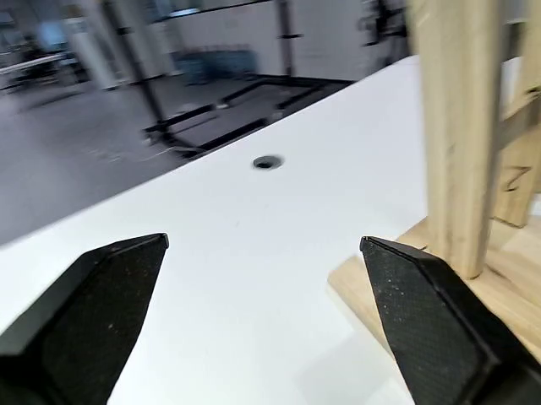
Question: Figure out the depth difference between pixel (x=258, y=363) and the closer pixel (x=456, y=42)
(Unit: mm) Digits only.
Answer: 98

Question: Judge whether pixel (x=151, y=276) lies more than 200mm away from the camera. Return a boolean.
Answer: False

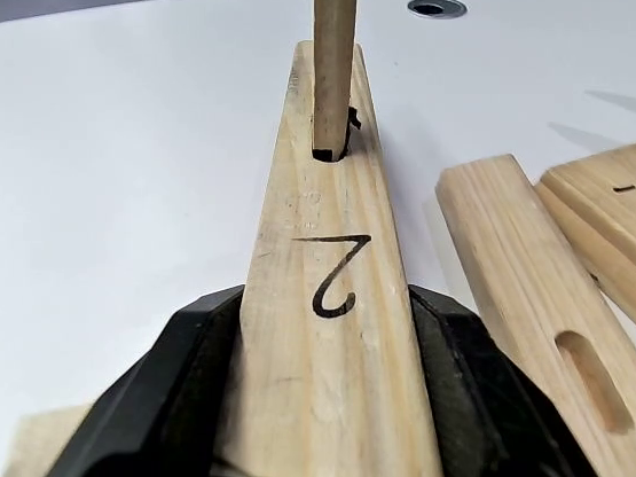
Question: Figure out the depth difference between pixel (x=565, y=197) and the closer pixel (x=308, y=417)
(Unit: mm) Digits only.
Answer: 79

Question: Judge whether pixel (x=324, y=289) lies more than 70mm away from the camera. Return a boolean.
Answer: True

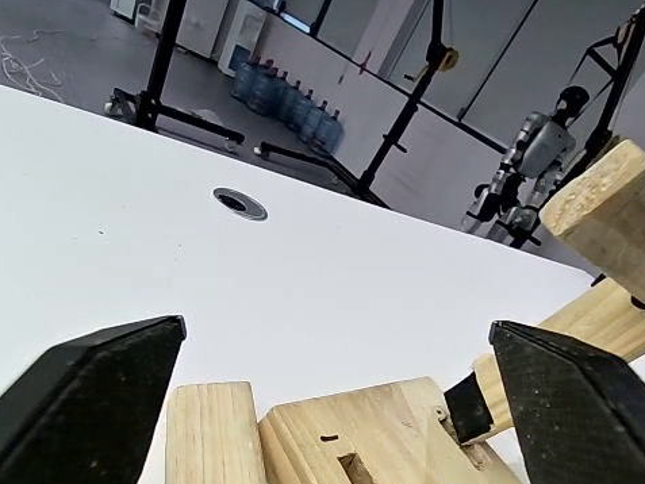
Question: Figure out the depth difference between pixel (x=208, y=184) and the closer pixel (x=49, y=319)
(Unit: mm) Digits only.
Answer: 235

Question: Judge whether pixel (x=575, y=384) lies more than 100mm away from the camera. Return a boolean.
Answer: False

